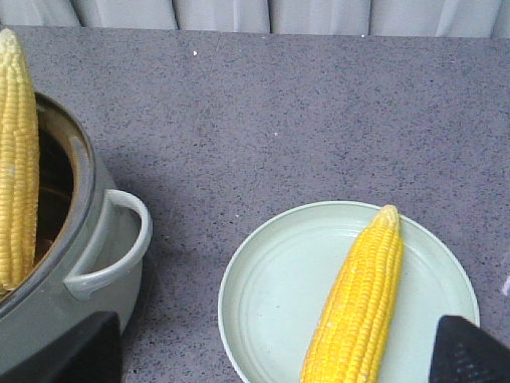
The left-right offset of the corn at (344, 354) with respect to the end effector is 4.1 centimetres to the right.
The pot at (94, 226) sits 22.1 centimetres from the gripper's fingertips.
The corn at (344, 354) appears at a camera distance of 33.4 centimetres.
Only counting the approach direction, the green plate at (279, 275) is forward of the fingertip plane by 27.1 centimetres.
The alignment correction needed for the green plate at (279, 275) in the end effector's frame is 0.3 centimetres to the left and 11.9 centimetres down.
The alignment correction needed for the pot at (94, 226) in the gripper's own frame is 11.5 centimetres to the left and 4.0 centimetres down.
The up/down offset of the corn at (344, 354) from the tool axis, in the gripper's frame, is 13.0 centimetres down.
